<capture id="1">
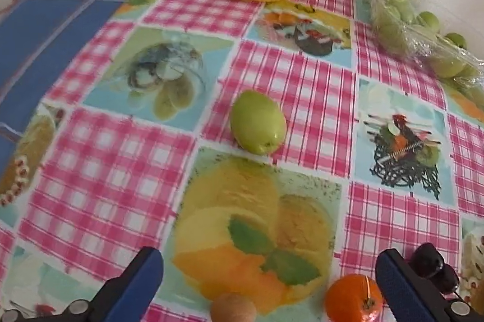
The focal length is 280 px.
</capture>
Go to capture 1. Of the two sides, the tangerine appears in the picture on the right.
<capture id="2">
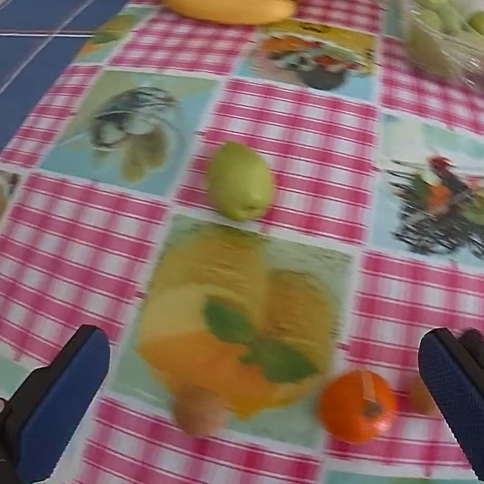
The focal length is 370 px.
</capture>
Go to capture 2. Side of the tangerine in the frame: right.
